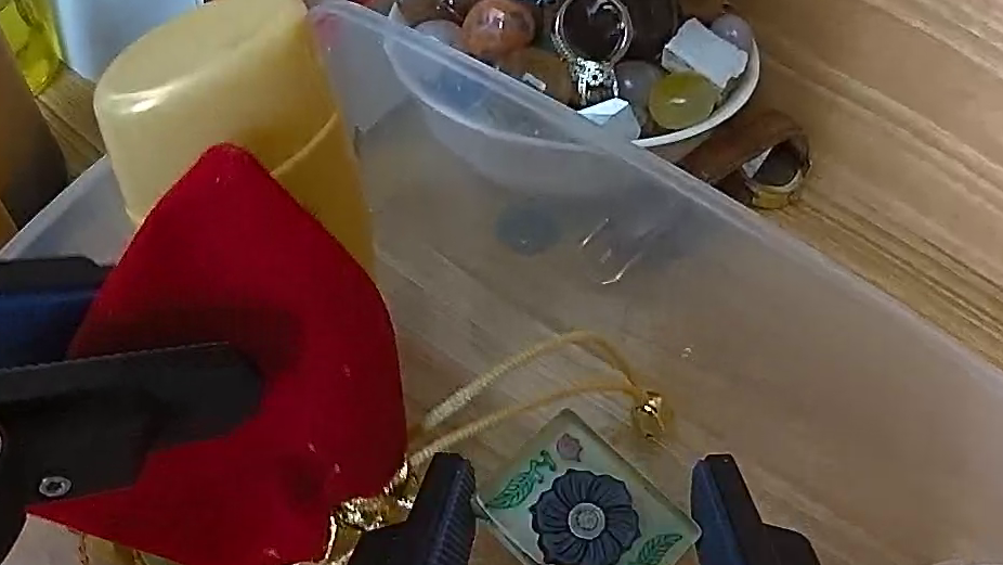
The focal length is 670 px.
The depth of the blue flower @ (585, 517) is 11 centimetres.
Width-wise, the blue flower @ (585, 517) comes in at 2 centimetres.
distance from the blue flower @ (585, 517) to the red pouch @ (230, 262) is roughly 7 centimetres
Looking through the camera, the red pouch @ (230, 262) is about 9 centimetres away.
